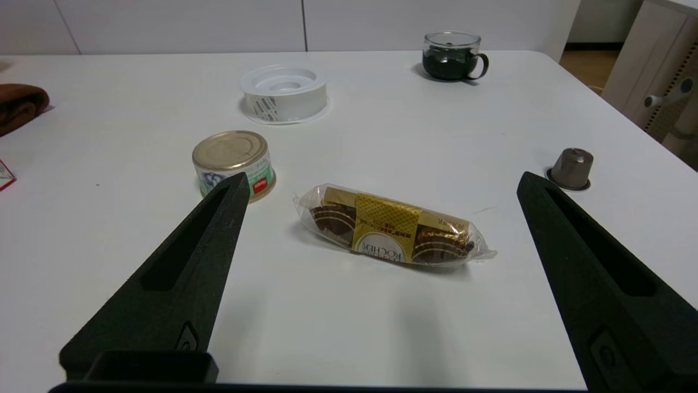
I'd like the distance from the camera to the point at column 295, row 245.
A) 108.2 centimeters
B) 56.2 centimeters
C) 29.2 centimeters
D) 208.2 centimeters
C) 29.2 centimeters
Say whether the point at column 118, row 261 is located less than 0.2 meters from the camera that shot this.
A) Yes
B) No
B) No
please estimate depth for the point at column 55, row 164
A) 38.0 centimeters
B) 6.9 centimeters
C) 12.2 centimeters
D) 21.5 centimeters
A) 38.0 centimeters
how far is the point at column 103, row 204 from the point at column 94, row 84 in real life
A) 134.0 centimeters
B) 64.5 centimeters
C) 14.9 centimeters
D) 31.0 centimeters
D) 31.0 centimeters
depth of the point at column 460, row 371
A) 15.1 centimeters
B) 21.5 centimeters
B) 21.5 centimeters
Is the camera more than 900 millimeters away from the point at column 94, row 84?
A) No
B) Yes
A) No
